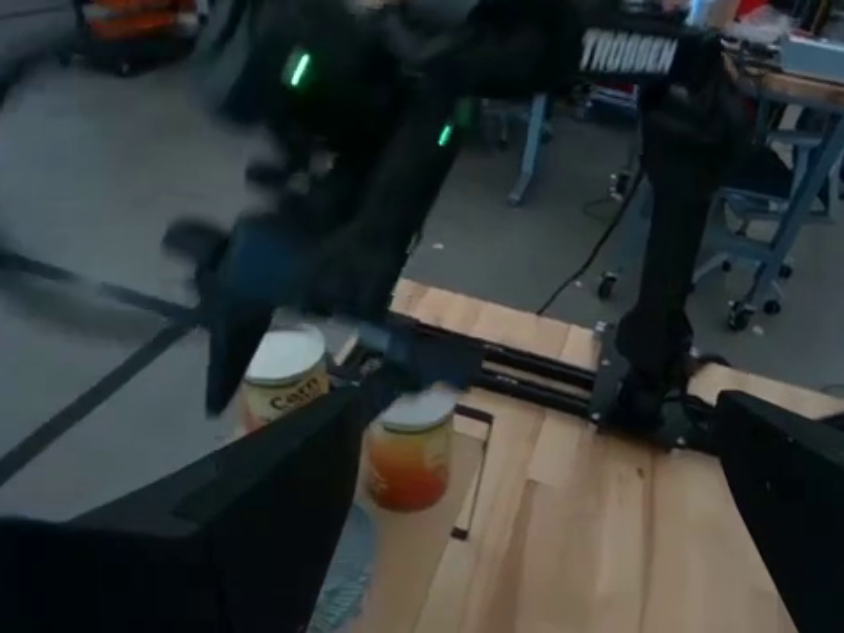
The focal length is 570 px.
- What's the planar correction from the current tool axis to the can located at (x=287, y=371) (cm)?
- Move 16.0 centimeters left and 11.3 centimeters down.
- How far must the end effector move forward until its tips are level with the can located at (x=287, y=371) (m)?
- Roughly 0.265 meters ahead of the tips.
